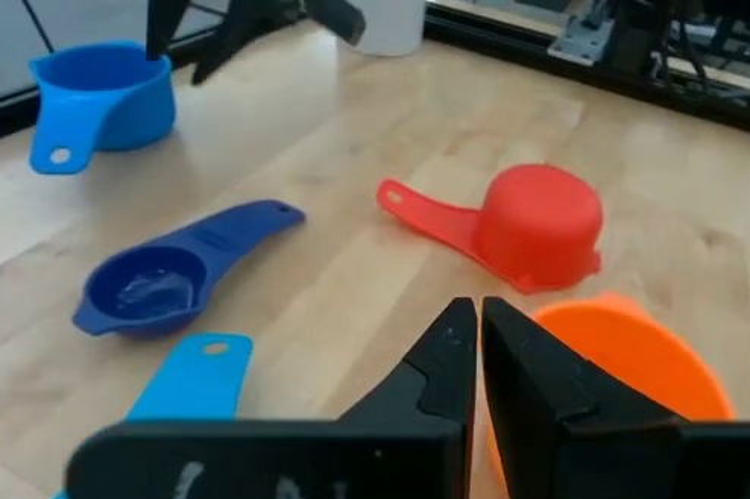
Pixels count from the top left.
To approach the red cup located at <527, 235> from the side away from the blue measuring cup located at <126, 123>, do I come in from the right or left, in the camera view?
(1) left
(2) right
(2) right
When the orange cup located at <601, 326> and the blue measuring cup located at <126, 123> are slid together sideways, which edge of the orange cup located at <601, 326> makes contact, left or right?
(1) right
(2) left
(2) left
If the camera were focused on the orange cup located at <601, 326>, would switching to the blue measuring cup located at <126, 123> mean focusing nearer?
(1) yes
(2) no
(2) no
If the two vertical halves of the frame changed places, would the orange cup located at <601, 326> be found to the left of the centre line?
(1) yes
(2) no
(1) yes
